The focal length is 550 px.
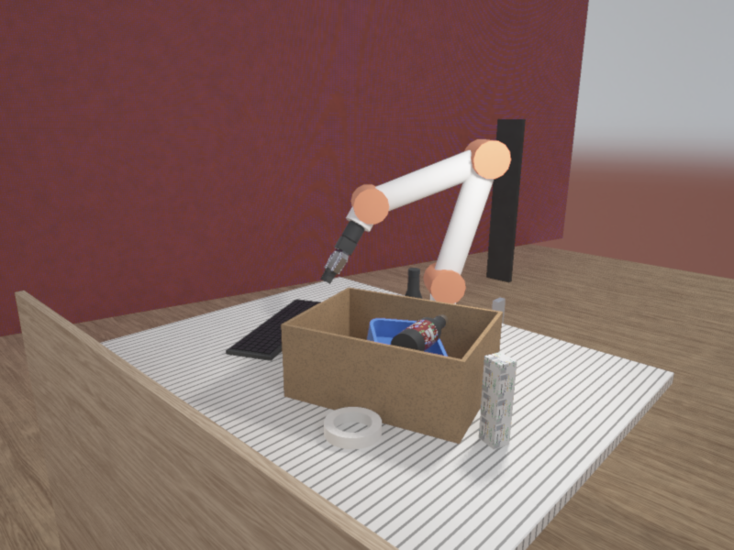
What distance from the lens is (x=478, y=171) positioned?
1.462 m

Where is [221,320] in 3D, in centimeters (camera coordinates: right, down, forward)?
(-44.0, 13.7, 164.8)

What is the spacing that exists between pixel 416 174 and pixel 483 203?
20.3 centimetres

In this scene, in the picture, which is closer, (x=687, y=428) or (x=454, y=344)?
(x=454, y=344)

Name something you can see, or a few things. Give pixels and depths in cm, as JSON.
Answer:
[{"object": "keyboard", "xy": [269, 334], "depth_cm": 150.2}, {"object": "box", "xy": [497, 400], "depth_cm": 98.6}, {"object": "bottle", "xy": [421, 334], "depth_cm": 109.9}]

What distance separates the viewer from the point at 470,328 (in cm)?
128.0

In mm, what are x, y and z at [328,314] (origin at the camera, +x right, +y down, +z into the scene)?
(-92, 97, 1321)

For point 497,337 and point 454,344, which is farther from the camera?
point 454,344

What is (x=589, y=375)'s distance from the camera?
1.314 m

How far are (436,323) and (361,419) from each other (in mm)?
259

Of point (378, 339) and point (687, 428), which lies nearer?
point (378, 339)

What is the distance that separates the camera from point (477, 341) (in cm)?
107.6

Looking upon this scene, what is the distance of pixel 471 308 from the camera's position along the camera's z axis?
4.157ft

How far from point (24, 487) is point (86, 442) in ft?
3.718

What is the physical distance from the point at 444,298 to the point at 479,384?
46.2cm

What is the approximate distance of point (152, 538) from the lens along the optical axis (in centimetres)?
97.9

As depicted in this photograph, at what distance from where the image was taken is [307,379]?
1.160m

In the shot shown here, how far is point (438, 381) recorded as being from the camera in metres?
1.019
